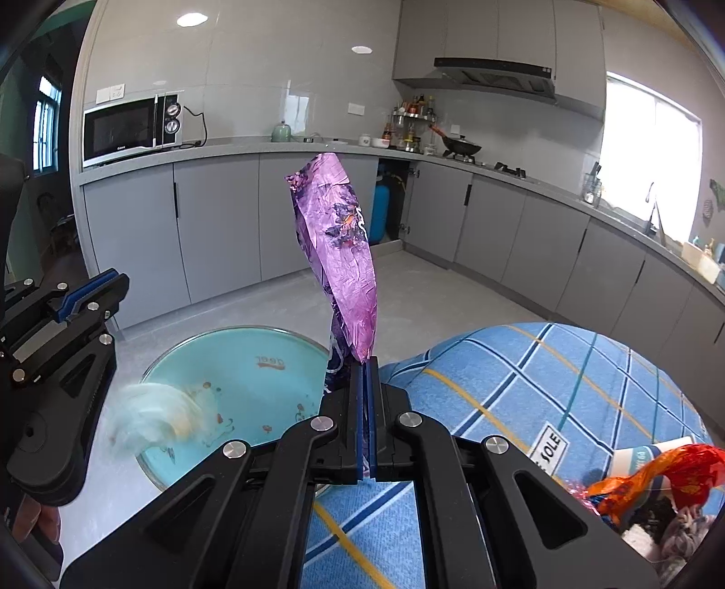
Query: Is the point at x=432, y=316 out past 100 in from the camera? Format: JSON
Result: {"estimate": false}
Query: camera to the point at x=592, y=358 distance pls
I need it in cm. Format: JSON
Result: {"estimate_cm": 28.5}
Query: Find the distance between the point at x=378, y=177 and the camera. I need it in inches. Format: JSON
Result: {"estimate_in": 73.9}
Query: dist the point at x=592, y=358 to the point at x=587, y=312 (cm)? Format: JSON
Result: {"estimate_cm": 148.2}
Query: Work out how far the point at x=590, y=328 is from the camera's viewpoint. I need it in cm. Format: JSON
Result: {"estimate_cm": 130.4}
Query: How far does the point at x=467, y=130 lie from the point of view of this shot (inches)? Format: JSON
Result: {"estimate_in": 77.6}
